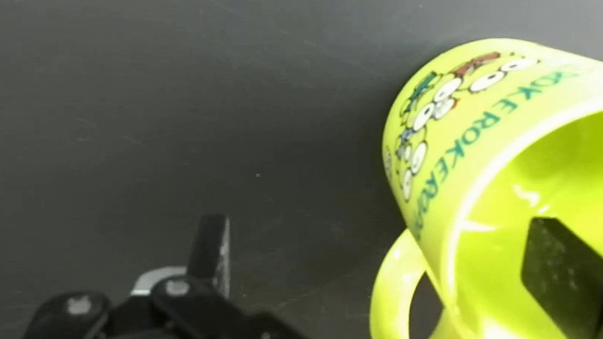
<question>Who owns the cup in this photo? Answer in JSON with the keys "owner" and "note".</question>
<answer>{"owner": null, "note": "The photo doesn't show who owns the cup, so I can't tell."}</answer>
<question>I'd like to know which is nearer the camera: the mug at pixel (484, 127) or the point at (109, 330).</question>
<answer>point at (109, 330)</answer>
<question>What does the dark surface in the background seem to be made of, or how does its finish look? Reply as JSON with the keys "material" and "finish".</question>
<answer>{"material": "unclear, a hard smooth material", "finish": "dark grey with faint scratches and specks"}</answer>
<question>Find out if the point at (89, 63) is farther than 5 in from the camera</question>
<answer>yes</answer>
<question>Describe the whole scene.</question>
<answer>A bright yellow-green mug with cartoon characters and green lettering lies on its side on a dark, lightly scratched surface. Black gripper parts come in from the bottom left, and another dark piece is at the right edge, in front of or inside the mug's opening.</answer>
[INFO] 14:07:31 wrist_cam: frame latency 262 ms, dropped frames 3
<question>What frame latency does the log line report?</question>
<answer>262 ms</answer>
